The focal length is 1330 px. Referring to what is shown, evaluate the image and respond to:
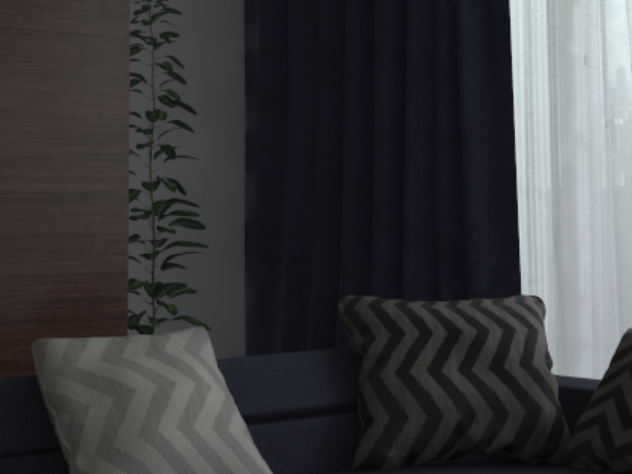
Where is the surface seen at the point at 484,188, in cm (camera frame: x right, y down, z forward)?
(59, -17, 466)

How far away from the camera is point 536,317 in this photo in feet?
12.1

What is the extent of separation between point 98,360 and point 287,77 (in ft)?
9.17

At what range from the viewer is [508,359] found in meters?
3.53

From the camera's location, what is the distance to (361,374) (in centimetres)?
357

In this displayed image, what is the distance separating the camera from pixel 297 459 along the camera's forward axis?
3.44 meters

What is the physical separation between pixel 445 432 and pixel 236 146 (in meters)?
2.59

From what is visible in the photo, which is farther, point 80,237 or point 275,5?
point 275,5

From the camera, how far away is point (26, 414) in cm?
302

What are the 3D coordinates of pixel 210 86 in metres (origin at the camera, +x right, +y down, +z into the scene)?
(-0.45, -0.65, 5.69)

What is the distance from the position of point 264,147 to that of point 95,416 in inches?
113

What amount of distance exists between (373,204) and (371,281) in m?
0.30

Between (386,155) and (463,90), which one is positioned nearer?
(463,90)

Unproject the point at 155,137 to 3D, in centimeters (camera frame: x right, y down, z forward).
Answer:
(-67, -42, 553)

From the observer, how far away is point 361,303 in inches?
144

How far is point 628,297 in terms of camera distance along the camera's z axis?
424 centimetres

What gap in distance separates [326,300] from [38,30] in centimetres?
182

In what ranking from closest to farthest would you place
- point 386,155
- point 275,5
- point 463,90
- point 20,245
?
point 20,245
point 463,90
point 386,155
point 275,5

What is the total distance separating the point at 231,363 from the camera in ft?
11.3

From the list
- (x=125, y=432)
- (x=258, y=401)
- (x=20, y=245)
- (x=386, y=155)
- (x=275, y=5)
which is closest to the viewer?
(x=125, y=432)

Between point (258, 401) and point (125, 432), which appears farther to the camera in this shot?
point (258, 401)

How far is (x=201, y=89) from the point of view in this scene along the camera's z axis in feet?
18.6

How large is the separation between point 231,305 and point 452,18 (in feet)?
5.58
